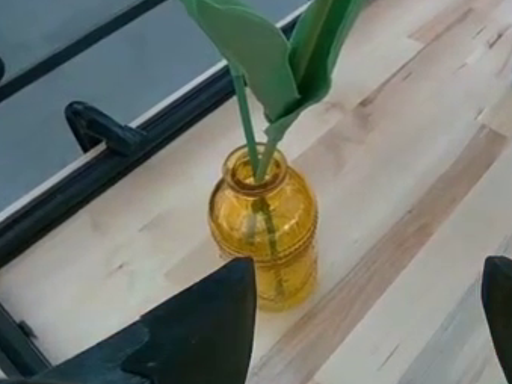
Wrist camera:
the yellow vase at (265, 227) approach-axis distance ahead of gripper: 15.2 cm
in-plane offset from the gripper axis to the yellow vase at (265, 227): 4.4 cm to the left; 5.3 cm down
